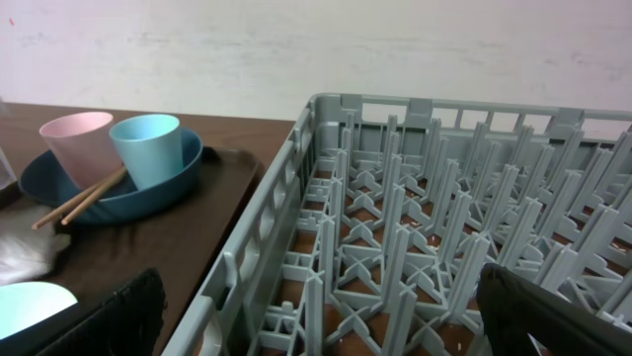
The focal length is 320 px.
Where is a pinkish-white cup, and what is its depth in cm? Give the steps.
Pixel: (89, 138)
Edges: (59, 161), (112, 126)
Apparent size = sqrt((112 - 59)^2 + (161 - 126)^2) = 64 px
Physical size: about 7.1 cm
Depth = focal length * physical size / apparent size = 320 * 7.1 / 64 = 35.5 cm
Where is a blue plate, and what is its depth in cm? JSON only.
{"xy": [125, 204], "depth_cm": 33.6}
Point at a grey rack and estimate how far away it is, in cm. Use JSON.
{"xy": [558, 206], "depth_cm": 31.2}
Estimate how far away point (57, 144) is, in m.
0.356
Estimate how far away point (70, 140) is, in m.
0.353
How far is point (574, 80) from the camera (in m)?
0.510
